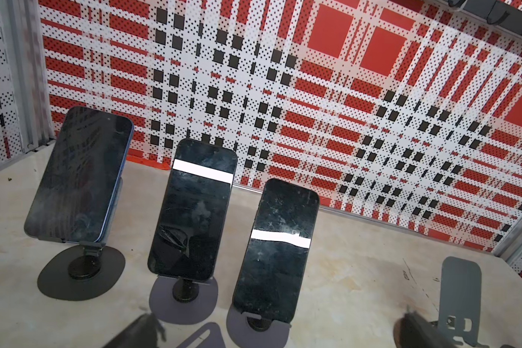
So how far is the purple-grey stand @ (176, 312) from the grey stand @ (259, 337)?
The actual distance between the purple-grey stand @ (176, 312) and the grey stand @ (259, 337) is close to 0.106 metres.
How long does the phone @ (70, 210) measure from end to end?
The maximum extent of the phone @ (70, 210) is roughly 0.146 metres.
